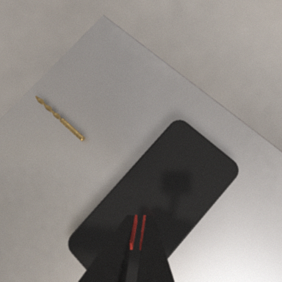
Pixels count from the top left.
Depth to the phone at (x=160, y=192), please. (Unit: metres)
0.182 m
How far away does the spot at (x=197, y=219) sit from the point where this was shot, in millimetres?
172 mm
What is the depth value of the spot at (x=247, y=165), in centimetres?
18.1 cm
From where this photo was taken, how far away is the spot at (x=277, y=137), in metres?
0.842 m
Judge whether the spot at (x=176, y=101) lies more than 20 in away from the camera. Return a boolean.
false
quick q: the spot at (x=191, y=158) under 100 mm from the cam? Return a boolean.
false
